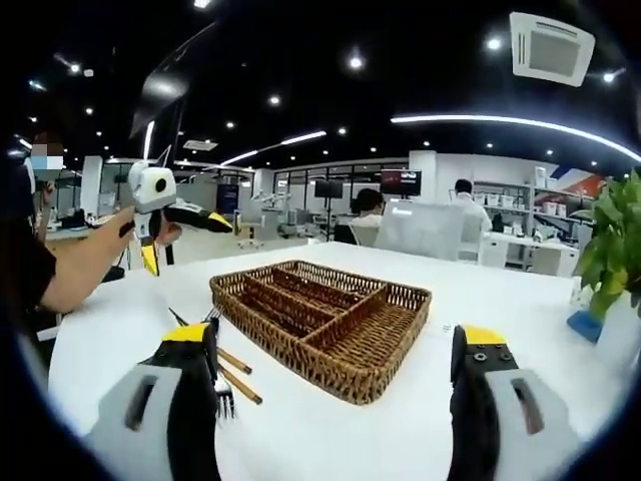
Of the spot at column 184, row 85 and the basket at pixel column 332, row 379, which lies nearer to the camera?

Should be the basket at pixel column 332, row 379.

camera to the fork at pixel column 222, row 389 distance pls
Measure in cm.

Close to 16.5 centimetres.

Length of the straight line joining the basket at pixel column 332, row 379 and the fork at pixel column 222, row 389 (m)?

The distance is about 0.125 metres.

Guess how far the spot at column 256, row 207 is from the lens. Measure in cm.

That's 443.1 centimetres.

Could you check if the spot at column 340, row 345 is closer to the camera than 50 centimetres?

yes

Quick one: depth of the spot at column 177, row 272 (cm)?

48.8 centimetres.

